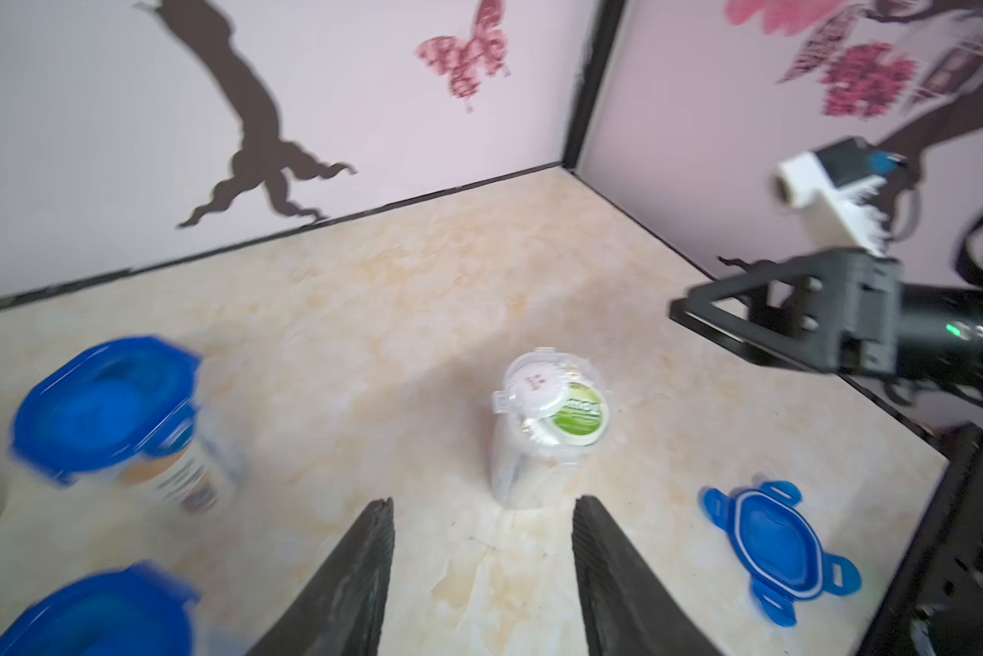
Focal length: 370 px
- Along the gripper's forward direction, how far do the fingertips have left to the blue lid at 89,417 in cm? Just the number.
= 10.2
- From the jaws, how far left or right is the blue lid at 89,417 in cm?
= left: 22.4
